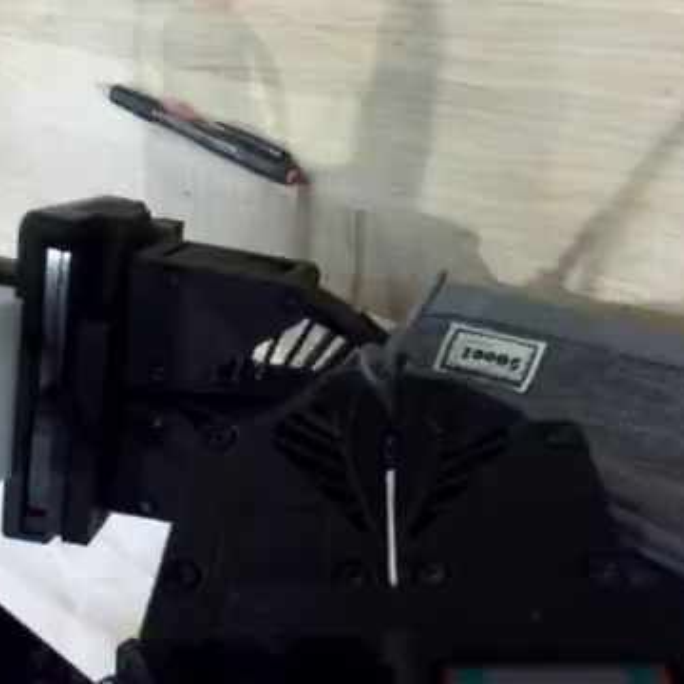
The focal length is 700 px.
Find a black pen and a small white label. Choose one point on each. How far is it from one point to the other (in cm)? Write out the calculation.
Black pen: at (230, 141), depth ≈ 33.4 cm
Small white label: at (496, 358), depth ≈ 23.9 cm
Gap across the image ≈ 15.1 cm
Depth gap = 33.4 − 23.9 = 9.5 cm
Straight-line distance = √(gap across the image² + depth gap²) = √(15.1² + 9.5²) = 17.8 cm
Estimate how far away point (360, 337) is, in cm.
22.9
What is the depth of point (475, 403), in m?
0.162
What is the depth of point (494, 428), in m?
0.152
